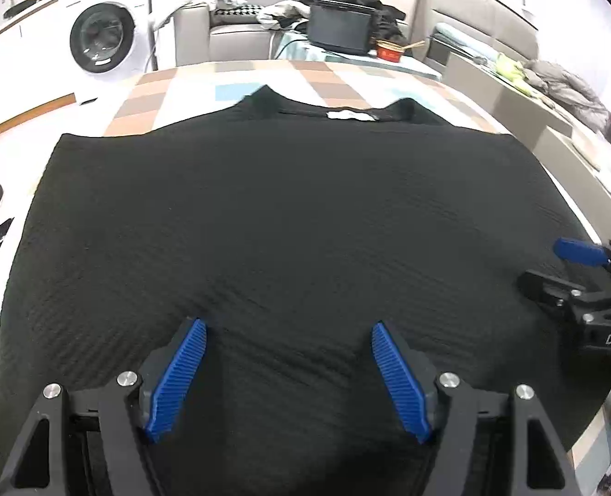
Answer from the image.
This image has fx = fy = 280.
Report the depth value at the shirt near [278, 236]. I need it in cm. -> It's 16.2cm away.
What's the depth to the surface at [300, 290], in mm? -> Estimated at 142mm.
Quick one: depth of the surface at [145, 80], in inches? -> It's roughly 14.7in from the lens.
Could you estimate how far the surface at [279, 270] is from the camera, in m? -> The camera is 0.148m from the surface at [279, 270].
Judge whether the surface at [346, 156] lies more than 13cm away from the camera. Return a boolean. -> true
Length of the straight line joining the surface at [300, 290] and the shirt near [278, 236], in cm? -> 3.7cm or so.
